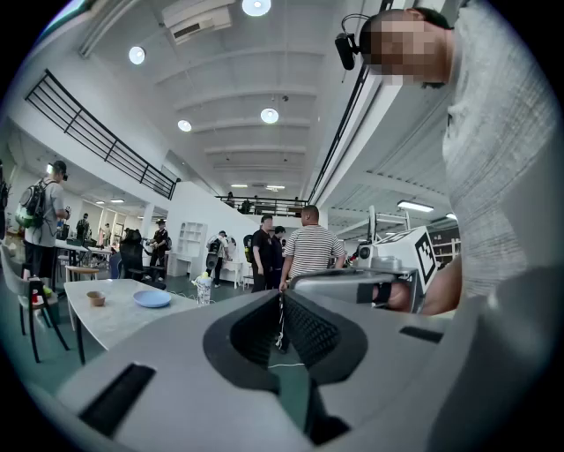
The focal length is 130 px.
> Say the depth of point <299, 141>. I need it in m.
Roughly 5.62 metres.
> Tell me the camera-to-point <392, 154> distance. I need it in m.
About 1.52 metres.
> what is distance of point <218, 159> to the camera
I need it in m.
About 6.83 metres.
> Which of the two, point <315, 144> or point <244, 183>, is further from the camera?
Probably point <244, 183>.
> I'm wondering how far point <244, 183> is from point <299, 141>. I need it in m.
The distance is about 4.97 metres.
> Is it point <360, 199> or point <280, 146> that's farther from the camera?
Point <280, 146> is farther.
